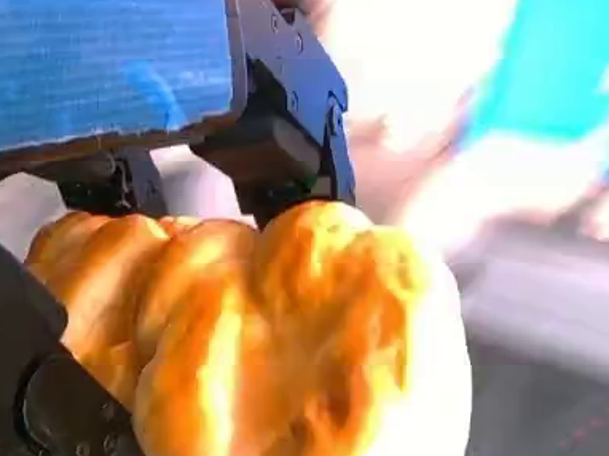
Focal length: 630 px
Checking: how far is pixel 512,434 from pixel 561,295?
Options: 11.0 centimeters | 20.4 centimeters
20.4 centimeters

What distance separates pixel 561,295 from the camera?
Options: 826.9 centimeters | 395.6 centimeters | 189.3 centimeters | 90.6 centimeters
90.6 centimeters

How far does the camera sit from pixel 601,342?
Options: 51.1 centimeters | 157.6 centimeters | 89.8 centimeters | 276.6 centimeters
89.8 centimeters

